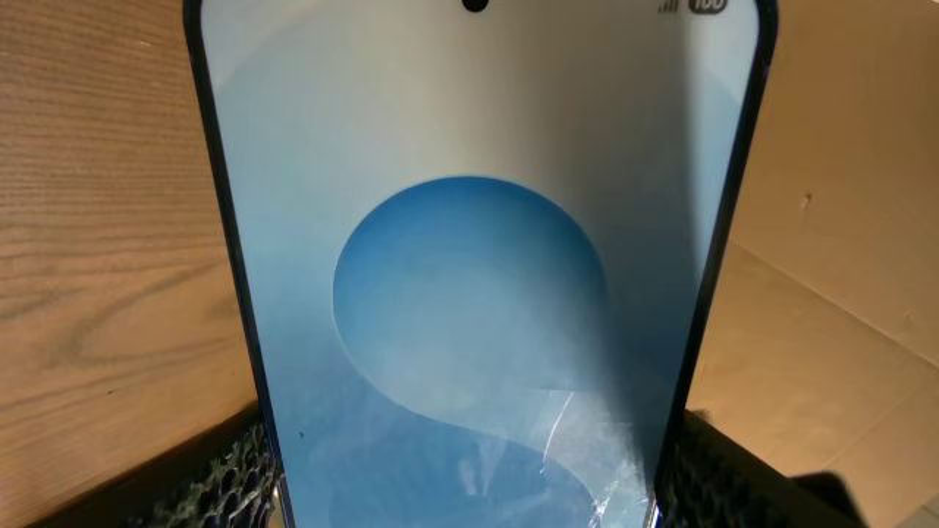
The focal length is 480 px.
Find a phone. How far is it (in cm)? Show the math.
Pixel: (477, 151)
Opposite edges: (232, 264), (718, 264)
Size in pixels = 718 − 232 = 486 px
True size ≈ 7.7 cm
Depth = focal length × true size / size in pixels = 480 × 7.7 / 486 = 7.6 cm
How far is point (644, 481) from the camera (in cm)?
8.8
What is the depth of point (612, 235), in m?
0.07
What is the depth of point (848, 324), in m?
0.74
